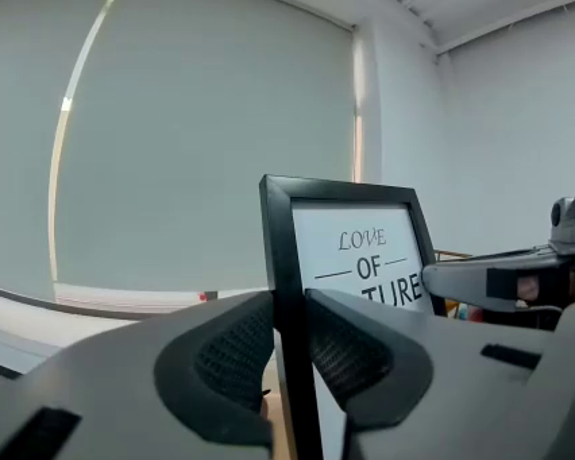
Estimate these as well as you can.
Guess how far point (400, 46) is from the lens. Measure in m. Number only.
1.33

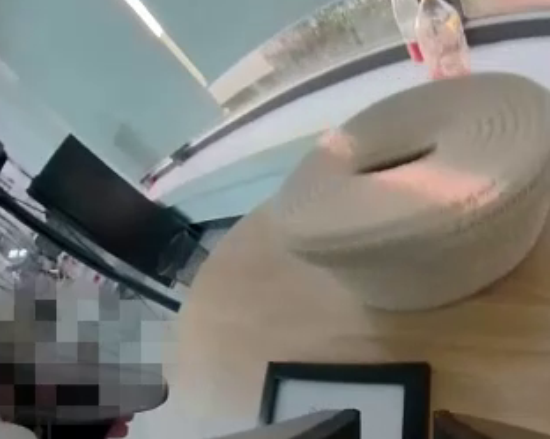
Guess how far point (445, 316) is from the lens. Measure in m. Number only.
0.15

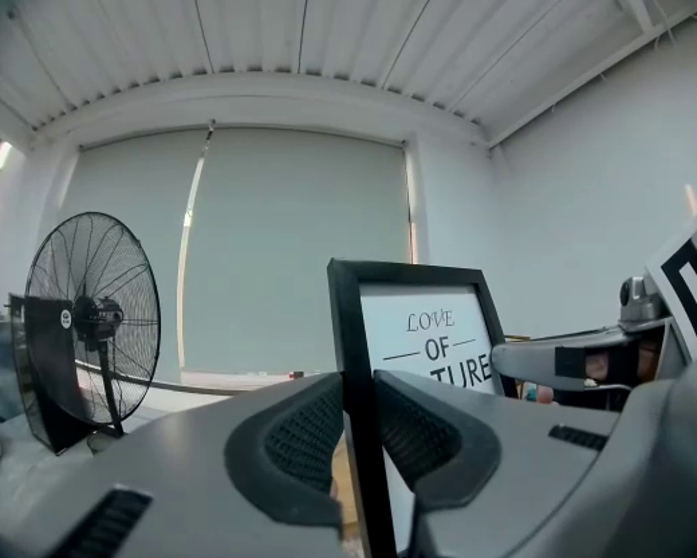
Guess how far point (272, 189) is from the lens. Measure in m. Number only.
1.69

